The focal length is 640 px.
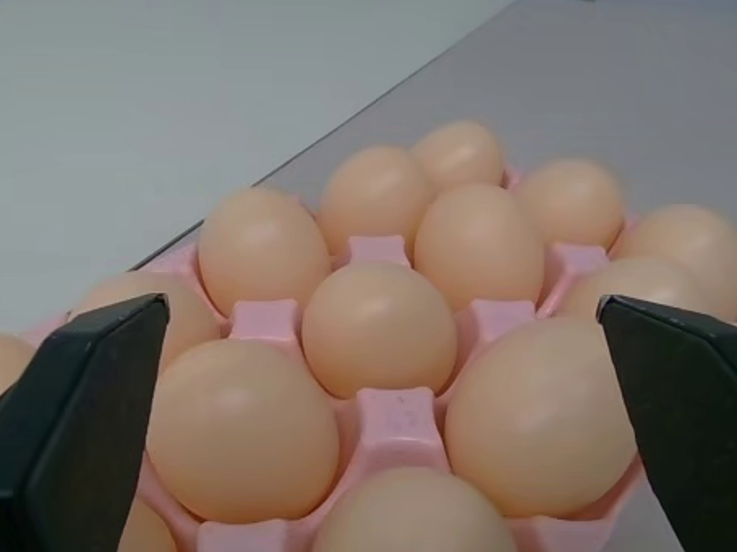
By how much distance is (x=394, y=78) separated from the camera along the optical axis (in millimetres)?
400

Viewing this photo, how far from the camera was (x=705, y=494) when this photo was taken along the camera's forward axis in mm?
79

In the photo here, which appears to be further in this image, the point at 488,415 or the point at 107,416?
the point at 488,415

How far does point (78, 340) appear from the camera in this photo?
0.243ft

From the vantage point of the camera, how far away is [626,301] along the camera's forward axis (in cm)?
10.0

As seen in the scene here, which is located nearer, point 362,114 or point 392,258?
point 392,258

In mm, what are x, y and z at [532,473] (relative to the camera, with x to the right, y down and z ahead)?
(32, 40, 129)

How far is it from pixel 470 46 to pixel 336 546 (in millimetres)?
419

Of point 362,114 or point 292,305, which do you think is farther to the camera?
point 362,114

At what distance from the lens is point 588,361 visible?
13.5cm

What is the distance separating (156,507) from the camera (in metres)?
0.123

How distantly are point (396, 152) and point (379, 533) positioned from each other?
12.9 centimetres

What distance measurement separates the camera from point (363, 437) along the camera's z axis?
13.7 centimetres

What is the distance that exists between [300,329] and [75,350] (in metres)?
0.092

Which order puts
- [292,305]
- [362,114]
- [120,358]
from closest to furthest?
1. [120,358]
2. [292,305]
3. [362,114]

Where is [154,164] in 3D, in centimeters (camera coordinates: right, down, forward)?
(-10.0, -5.2, 29.3)

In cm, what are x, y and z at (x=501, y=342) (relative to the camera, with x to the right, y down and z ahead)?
(3.0, 1.5, 14.6)

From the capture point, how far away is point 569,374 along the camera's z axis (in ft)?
0.439

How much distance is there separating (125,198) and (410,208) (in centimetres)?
13.7

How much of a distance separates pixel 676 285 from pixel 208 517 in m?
0.120

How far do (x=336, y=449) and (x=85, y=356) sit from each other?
7.5cm

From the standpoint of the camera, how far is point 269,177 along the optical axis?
28.8 cm

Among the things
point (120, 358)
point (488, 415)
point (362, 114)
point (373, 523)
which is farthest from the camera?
point (362, 114)
